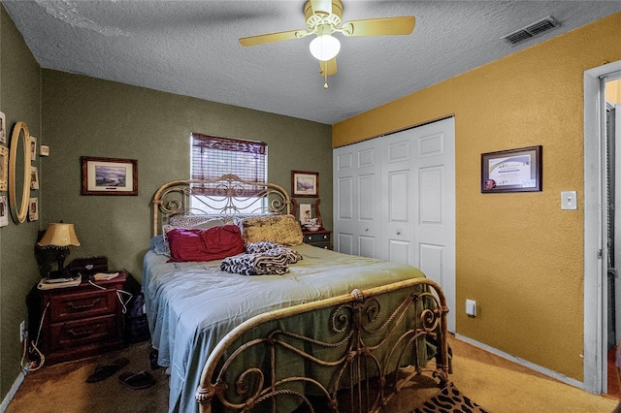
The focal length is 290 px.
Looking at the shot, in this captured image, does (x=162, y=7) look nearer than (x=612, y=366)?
Yes

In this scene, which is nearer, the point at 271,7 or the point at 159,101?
the point at 271,7

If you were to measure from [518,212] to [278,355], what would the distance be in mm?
2214

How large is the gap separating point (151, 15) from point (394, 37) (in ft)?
5.55

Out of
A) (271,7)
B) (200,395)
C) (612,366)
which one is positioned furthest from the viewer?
(612,366)

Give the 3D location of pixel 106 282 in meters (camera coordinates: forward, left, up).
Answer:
(2.54, 1.77, -0.66)

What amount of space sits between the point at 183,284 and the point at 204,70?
200cm

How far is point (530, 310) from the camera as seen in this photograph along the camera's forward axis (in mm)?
2326

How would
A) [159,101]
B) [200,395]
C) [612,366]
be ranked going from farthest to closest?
1. [159,101]
2. [612,366]
3. [200,395]

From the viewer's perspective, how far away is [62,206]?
275cm

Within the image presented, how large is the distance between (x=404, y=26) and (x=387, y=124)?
1985 mm

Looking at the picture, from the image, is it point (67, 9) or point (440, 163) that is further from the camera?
point (440, 163)

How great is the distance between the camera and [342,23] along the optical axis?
195cm

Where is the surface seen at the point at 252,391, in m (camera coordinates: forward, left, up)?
(1.31, 0.26, -0.83)

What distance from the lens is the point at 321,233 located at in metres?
4.03

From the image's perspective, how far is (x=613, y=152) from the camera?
2.46 meters

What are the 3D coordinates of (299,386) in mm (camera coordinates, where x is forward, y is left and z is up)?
(1438, 55, -886)

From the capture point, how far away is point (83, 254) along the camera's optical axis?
2822mm

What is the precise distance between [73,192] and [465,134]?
3790mm

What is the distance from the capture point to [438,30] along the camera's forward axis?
2107mm

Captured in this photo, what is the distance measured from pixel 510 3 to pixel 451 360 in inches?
97.9

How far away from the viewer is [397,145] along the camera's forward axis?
348 centimetres

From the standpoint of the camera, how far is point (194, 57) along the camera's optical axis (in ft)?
8.18
